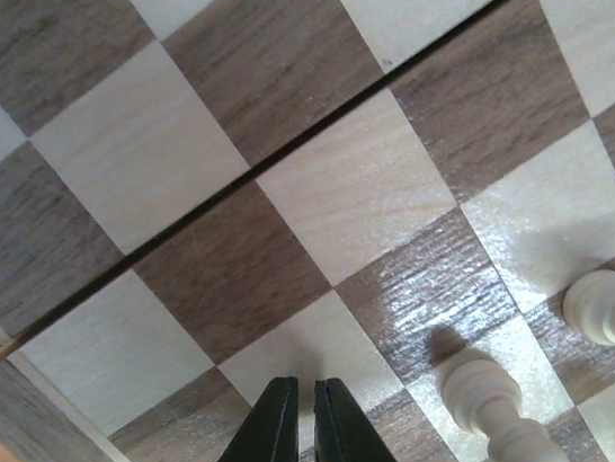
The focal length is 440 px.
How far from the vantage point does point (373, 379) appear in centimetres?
9.8

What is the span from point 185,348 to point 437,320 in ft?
0.18

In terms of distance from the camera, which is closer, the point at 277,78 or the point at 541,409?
the point at 277,78

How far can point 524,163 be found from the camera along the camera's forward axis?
0.291 ft

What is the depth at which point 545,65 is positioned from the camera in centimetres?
8.4

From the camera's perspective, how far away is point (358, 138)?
0.09m

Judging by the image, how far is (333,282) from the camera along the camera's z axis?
0.09m

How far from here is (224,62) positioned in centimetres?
8.0

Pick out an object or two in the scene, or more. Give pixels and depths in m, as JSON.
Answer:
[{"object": "board", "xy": [30, 414], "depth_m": 0.094}]

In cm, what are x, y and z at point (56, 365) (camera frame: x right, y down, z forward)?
(-5.3, 2.9, 9.1)

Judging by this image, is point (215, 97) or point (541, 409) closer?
point (215, 97)

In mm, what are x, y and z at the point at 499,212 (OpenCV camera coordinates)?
(39, -4, 91)

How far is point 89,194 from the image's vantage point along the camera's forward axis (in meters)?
0.08

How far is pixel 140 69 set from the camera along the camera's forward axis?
0.08 metres

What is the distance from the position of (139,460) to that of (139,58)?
0.09 m

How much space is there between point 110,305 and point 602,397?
11.4 cm

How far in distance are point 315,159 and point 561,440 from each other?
0.09 metres
